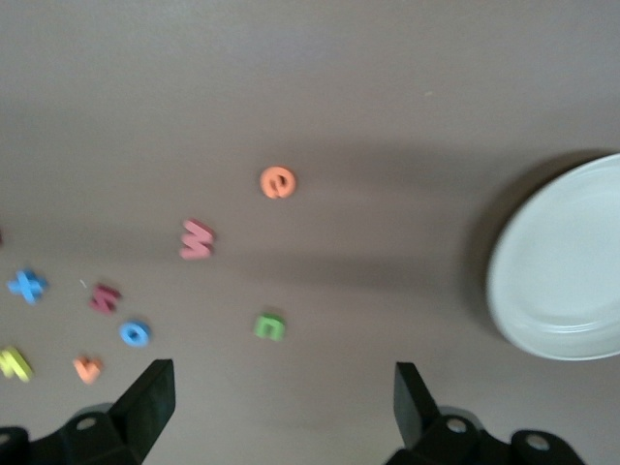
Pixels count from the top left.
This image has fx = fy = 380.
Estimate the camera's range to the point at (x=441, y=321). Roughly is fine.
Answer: The depth is 36 cm.
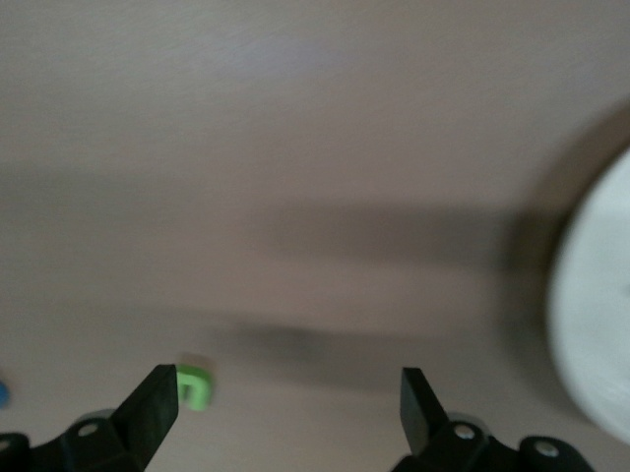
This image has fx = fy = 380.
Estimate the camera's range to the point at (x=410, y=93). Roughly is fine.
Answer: The depth is 18 cm.
